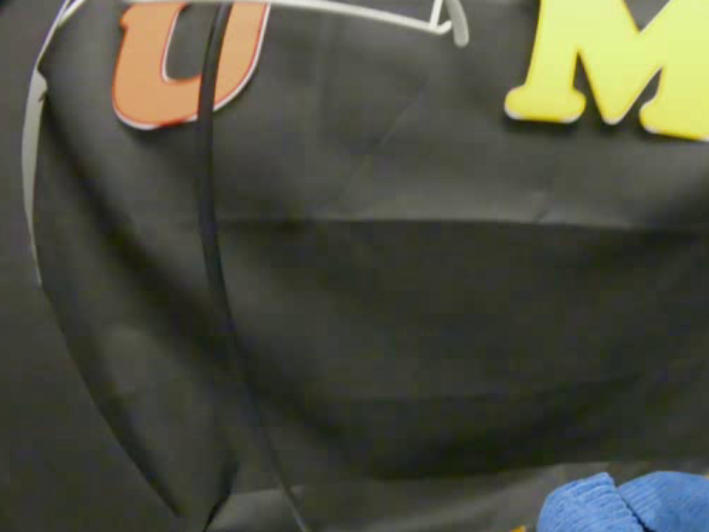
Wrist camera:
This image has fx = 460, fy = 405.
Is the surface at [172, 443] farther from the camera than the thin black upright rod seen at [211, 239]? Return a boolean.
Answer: true
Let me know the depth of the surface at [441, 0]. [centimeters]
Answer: around 49.1 cm
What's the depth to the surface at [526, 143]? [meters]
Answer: around 0.539 m
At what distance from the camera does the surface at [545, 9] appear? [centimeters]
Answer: around 47.1 cm
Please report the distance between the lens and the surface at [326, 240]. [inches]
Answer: around 24.4 in
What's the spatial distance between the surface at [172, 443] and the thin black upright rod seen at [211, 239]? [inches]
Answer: around 19.6 in
